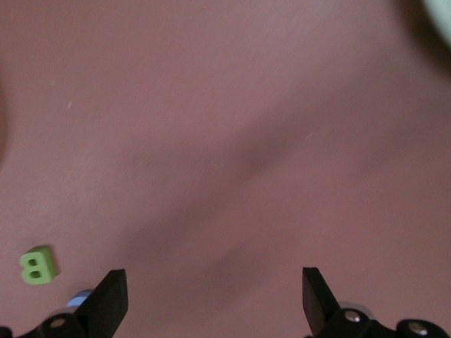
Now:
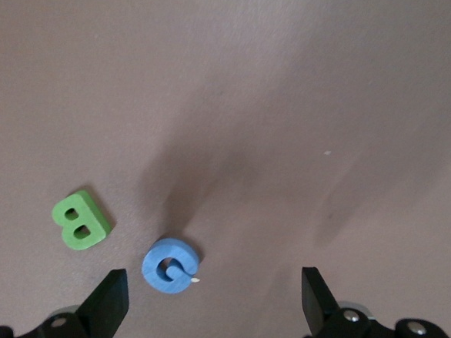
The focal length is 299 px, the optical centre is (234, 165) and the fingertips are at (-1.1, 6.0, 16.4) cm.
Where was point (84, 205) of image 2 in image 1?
[41, 258]
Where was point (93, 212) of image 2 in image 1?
[46, 263]
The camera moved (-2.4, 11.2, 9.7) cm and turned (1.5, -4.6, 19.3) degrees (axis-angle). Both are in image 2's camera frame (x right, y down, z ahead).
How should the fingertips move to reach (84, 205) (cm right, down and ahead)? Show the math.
Same point in image 1: (41, 258)
Lens distortion: small
Without the rotation = (41, 258) rotated by (-1.5, 4.6, -19.3) degrees = (112, 315)
Shift in y = 315 - 205 = 110 px
Pixels from centre = 315 - 165 = 150 px
Depth = (focal length * move down - pixels from centre * move ahead) / shift = (299 * 11.2 - 150 * 9.7) / 110 = (3348.8 - 1455) / 110 = 1893.8 / 110 = 17.2 cm
Right of the camera = (x - centre x) * depth / focal length = (84 - 234) * 17.2 / 299 = -8.6 cm
Down from the camera = (y - centre y) * depth / focal length = (205 - 165) * 17.2 / 299 = 2.3 cm
Offset = (right, down, depth) - fingertips = (-8.6, 2.3, 17.2) - (-1.1, 6.0, 16.4) = (-7.5, -3.7, 0.8) cm
Between the fingers? no
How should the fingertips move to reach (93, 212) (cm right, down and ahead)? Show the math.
Same point in image 1: (46, 263)
Lens distortion: small
Without the rotation = (46, 263) rotated by (-1.5, 4.6, -19.3) degrees = (118, 319)
Shift in y = 319 - 212 = 107 px
Pixels from centre = 319 - 165 = 154 px
Depth = (focal length * move down - pixels from centre * move ahead) / shift = (299 * 11.2 - 154 * 9.7) / 107 = (3348.8 - 1493.8) / 107 = 1855 / 107 = 17.3 cm
Right of the camera = (x - centre x) * depth / focal length = (93 - 234) * 17.3 / 299 = -8.2 cm
Down from the camera = (y - centre y) * depth / focal length = (212 - 165) * 17.3 / 299 = 2.7 cm
Offset = (right, down, depth) - fingertips = (-8.2, 2.7, 17.3) - (-1.1, 6.0, 16.4) = (-7.1, -3.3, 0.9) cm
Between the fingers? no
